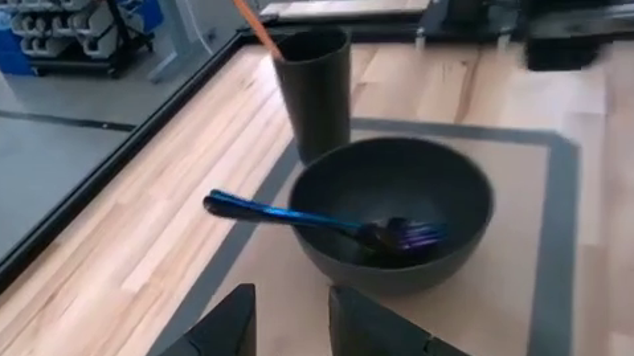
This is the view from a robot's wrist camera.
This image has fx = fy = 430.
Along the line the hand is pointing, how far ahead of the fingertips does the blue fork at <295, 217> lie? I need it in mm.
211 millimetres

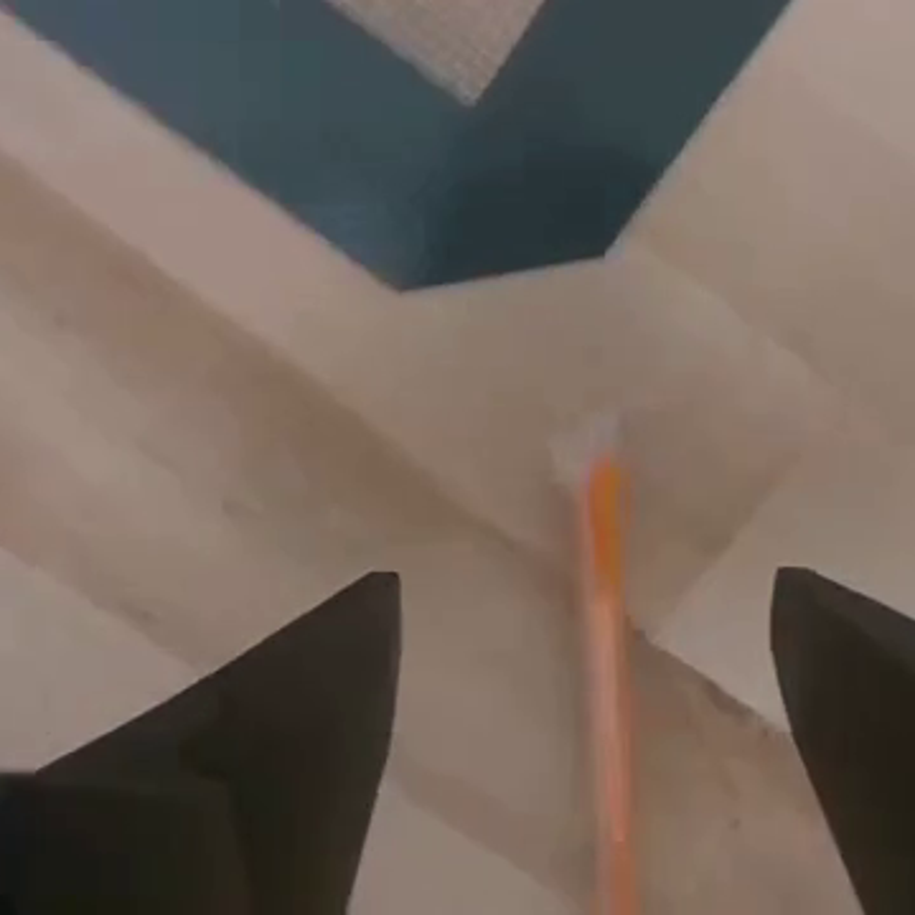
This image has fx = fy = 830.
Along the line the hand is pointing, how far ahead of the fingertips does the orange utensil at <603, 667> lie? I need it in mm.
18 millimetres

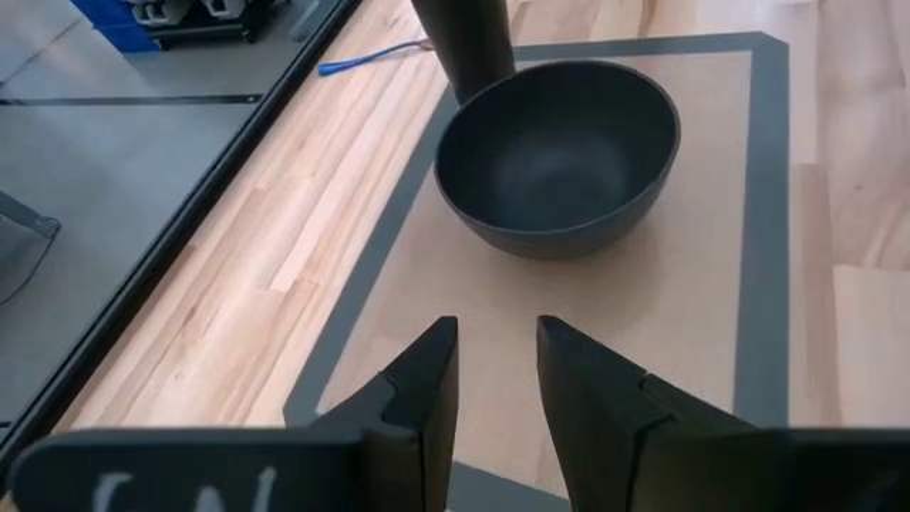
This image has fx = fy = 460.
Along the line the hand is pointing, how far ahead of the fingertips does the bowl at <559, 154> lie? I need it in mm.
259 millimetres

